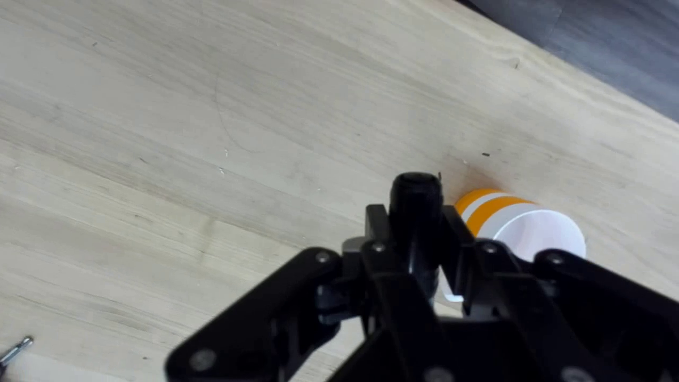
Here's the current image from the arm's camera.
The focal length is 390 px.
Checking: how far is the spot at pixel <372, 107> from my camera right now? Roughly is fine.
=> 316 mm
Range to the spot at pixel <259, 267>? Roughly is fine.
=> 339 mm
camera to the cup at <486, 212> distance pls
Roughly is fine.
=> 293 mm
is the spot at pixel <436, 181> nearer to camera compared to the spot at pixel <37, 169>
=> Yes
